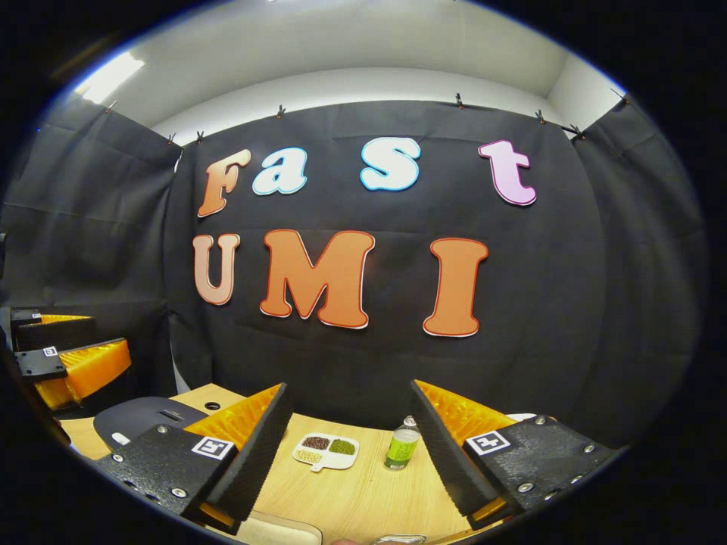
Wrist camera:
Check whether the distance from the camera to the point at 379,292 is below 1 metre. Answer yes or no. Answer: Yes
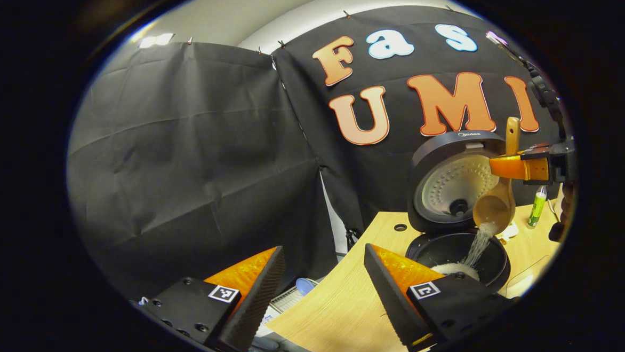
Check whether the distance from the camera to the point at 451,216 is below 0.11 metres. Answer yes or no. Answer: No
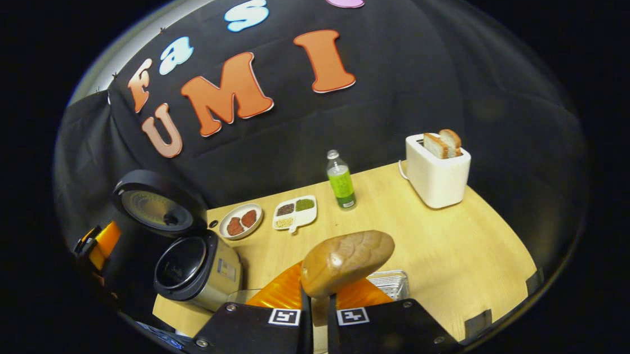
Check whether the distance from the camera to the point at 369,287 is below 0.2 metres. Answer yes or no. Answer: Yes
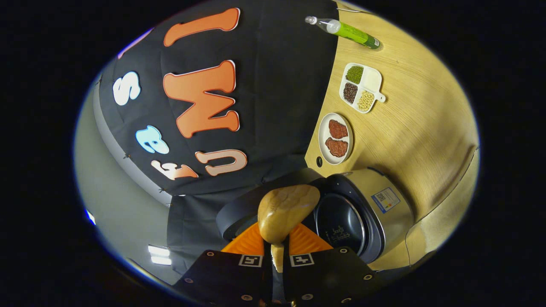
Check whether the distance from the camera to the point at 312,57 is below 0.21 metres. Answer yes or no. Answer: No
